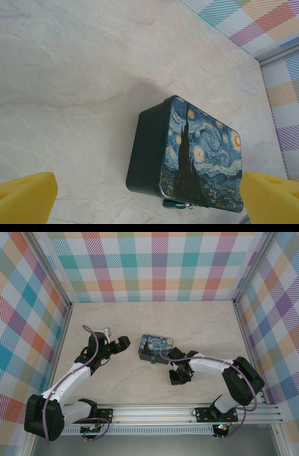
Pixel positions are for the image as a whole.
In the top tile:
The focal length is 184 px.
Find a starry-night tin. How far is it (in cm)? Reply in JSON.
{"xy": [201, 149], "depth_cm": 25.0}
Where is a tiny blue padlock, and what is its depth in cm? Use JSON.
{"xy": [172, 204], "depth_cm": 26.6}
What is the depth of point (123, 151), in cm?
26.1
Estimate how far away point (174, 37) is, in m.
0.42
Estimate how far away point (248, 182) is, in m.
0.09
